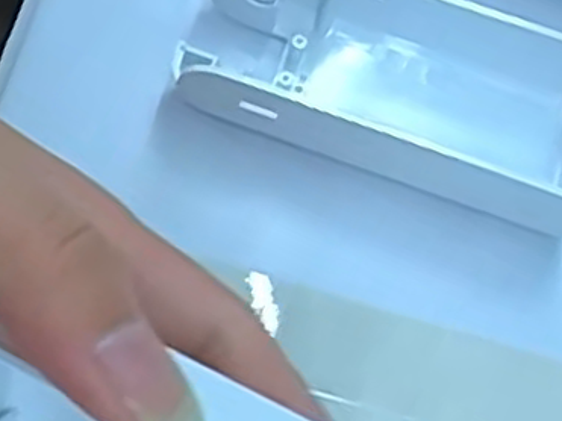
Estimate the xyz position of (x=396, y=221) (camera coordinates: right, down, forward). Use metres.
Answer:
(0.030, 0.003, 0.260)

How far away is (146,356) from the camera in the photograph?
0.149 metres

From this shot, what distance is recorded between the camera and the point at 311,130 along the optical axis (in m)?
0.248

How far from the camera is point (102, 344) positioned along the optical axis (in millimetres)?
146

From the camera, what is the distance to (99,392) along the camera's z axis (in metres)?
0.145

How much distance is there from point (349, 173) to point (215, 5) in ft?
0.195

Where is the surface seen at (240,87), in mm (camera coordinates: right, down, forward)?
(-10, -30, 239)

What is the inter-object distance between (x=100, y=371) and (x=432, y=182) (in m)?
0.134

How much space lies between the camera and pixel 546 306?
25.4 centimetres

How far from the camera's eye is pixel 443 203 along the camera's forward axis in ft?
0.847

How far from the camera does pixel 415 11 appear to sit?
26.1cm

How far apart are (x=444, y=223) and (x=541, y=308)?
3.2cm

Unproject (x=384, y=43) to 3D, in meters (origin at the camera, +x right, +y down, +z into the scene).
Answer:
(0.028, -0.046, 0.272)

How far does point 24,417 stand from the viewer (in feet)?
0.643

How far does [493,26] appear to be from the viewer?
258mm

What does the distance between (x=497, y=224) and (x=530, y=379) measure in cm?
3.9

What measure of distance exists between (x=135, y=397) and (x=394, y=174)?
0.422 ft
